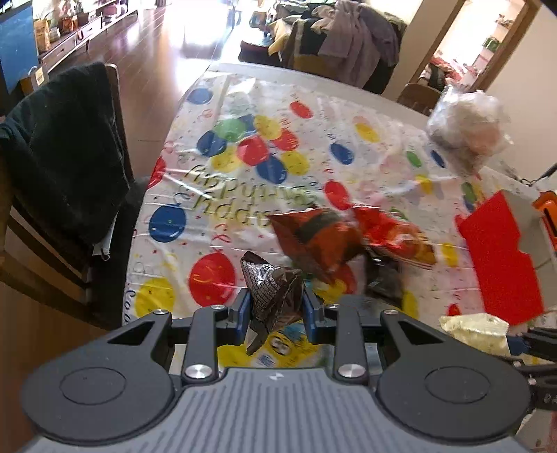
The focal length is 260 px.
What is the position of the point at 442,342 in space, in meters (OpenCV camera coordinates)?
(0.052, 0.034, 0.064)

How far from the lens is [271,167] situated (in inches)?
12.65

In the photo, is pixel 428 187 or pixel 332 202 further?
pixel 428 187

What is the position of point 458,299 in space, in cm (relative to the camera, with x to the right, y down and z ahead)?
(26.1, 9.6, 29.7)

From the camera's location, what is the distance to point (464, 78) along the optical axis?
222.8 centimetres

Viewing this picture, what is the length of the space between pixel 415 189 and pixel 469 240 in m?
0.135

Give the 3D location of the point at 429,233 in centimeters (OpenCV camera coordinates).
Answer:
(22.9, 0.2, 34.4)

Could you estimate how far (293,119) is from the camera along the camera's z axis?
391mm

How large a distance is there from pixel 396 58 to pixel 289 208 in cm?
199.4

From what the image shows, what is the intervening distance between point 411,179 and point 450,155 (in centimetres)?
22.6

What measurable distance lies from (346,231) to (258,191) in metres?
0.117

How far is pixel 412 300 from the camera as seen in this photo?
27.6cm

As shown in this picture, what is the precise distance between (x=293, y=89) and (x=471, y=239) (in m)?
0.425

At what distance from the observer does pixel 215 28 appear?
246.0 centimetres

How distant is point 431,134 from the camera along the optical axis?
516 millimetres

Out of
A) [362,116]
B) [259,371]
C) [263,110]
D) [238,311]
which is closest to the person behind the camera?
[259,371]

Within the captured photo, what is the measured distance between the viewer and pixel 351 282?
0.266 meters

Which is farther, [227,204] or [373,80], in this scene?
[373,80]

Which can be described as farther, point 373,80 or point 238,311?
point 373,80

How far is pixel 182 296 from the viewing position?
0.709 feet

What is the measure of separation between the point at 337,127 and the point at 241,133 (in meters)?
0.174

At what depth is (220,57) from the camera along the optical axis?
6.722 ft

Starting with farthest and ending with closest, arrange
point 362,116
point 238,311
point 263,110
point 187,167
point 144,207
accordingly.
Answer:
point 362,116 > point 263,110 > point 187,167 > point 144,207 > point 238,311
